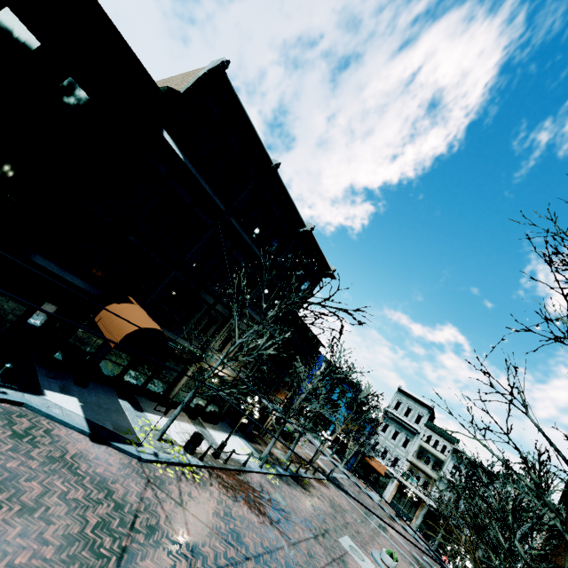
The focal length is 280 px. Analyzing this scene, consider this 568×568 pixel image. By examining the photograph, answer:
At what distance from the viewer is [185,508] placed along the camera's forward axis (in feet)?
33.4

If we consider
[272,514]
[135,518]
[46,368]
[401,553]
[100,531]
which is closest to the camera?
[100,531]

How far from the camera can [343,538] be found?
57.3ft

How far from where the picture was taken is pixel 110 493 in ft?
27.9

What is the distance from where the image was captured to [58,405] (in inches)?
402

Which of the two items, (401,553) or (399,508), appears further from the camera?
(399,508)

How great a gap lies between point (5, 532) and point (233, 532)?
766 centimetres

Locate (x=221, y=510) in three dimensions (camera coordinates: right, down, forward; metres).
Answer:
(-2.54, 9.19, 11.51)

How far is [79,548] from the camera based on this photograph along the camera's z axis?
652 centimetres

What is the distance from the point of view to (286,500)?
55.2ft

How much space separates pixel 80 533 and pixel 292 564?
29.0 feet

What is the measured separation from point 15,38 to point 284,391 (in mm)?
25517

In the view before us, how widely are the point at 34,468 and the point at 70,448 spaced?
150 cm

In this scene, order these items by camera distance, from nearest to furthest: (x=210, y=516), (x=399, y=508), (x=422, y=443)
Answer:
(x=210, y=516) → (x=399, y=508) → (x=422, y=443)

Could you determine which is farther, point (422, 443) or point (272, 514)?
point (422, 443)

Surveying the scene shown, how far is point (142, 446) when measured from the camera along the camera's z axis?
1145 cm

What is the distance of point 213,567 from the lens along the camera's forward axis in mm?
8648

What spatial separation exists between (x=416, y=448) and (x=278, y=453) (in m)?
26.0

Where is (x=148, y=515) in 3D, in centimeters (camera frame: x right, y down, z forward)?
(-417, 712, 874)

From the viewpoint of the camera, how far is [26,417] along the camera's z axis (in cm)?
889

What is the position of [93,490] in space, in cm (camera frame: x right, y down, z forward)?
(-549, 595, 819)

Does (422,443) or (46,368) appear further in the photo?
(422,443)

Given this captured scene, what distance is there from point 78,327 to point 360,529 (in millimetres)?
27049
